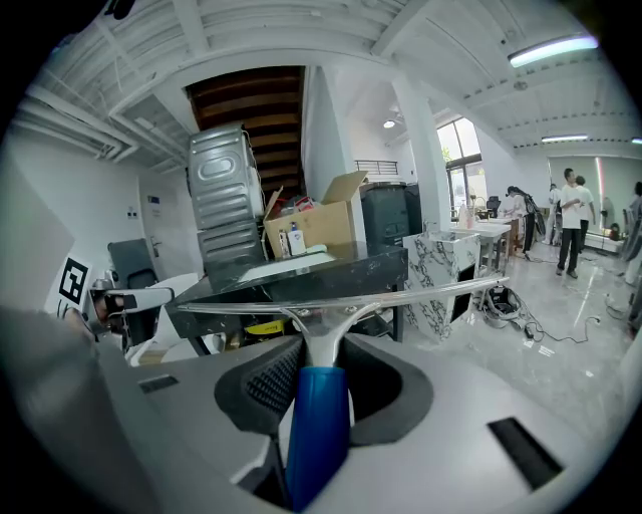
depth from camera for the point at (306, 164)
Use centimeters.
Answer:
Depth: 240.3 cm.
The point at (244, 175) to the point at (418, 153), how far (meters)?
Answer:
~1.749 m
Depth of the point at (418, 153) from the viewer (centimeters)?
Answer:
Around 128.8 cm.
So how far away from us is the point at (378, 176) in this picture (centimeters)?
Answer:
The depth is 377.7 cm.
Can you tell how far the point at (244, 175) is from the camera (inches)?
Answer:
Around 41.1 in.
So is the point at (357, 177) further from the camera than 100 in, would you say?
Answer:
No.
